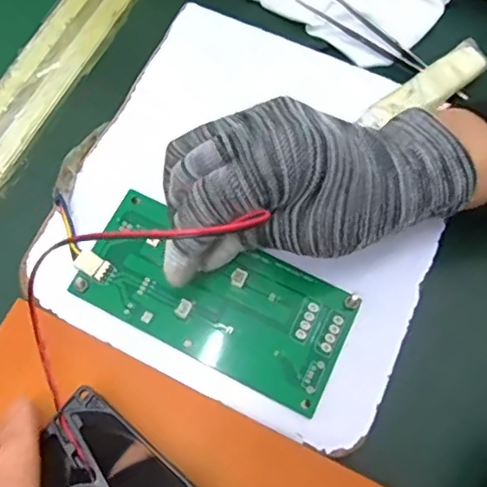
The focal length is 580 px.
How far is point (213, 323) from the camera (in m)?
0.29
